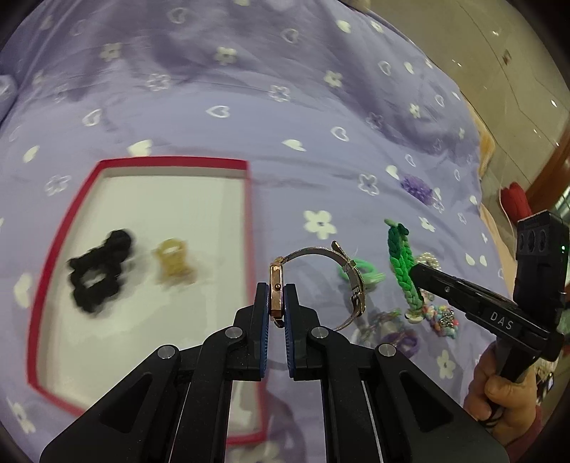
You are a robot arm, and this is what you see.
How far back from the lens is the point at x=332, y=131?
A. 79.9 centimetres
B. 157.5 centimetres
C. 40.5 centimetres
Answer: C
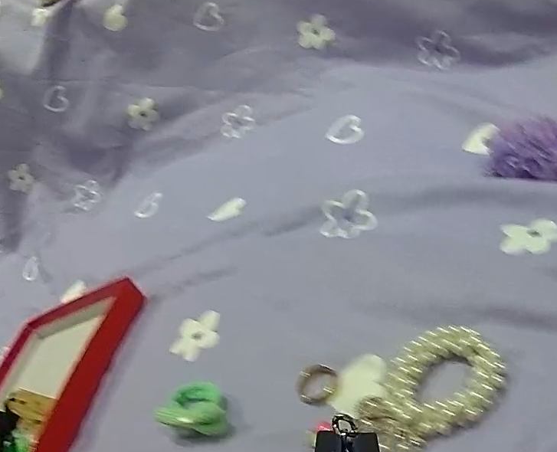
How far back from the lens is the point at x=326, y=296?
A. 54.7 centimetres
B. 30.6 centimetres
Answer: B
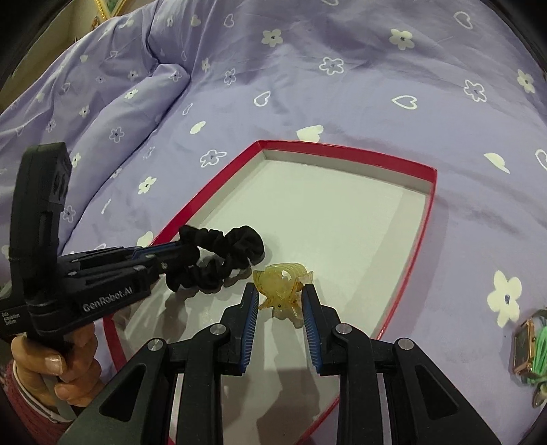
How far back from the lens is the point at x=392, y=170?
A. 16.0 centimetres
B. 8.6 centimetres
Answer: A
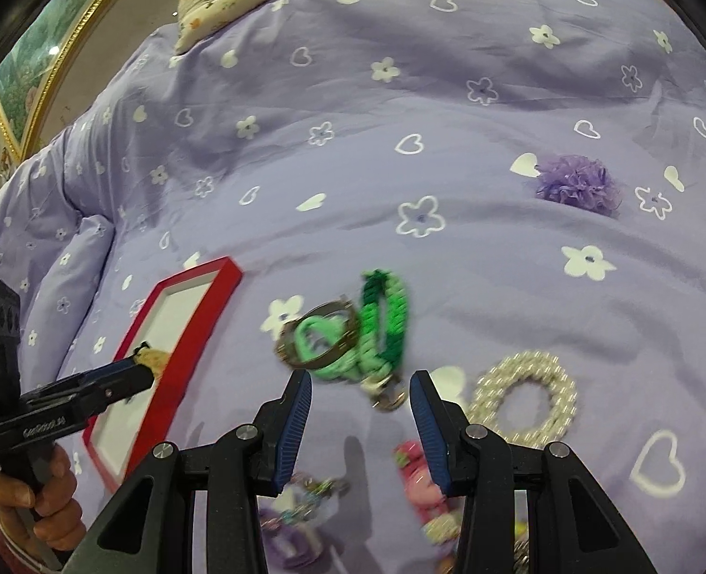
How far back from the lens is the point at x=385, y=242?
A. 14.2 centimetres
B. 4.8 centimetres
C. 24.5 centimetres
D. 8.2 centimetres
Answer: C
